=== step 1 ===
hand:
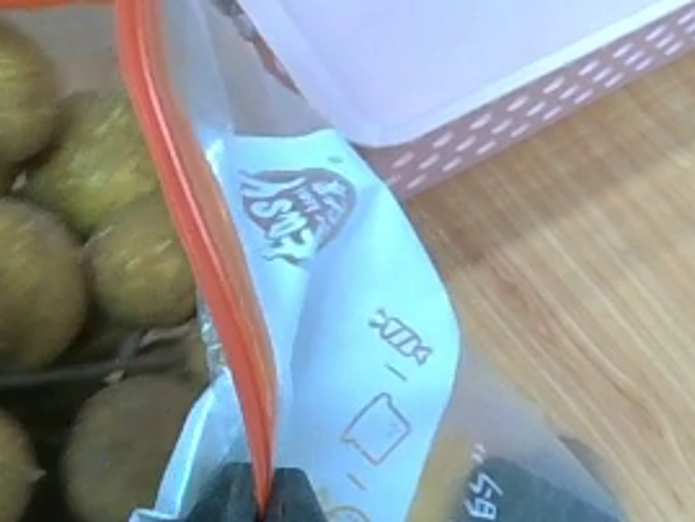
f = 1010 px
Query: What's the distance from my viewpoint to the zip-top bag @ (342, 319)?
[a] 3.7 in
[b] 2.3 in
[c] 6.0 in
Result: c
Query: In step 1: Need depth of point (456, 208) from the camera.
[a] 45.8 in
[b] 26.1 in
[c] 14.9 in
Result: c
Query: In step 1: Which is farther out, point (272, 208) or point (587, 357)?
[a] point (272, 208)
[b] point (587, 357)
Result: b
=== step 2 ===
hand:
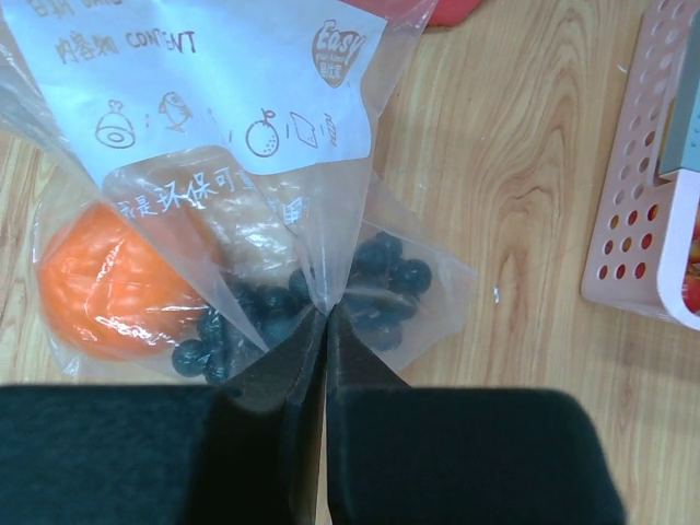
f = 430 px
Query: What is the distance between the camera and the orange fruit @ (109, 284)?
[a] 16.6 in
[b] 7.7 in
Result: b
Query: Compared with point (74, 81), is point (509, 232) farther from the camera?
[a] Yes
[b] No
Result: a
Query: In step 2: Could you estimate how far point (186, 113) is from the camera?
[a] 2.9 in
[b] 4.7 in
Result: b
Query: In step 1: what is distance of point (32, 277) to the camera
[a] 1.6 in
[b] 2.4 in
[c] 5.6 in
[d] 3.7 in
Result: c
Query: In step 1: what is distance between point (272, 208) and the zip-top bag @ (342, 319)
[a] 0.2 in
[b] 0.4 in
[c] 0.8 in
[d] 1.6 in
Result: c
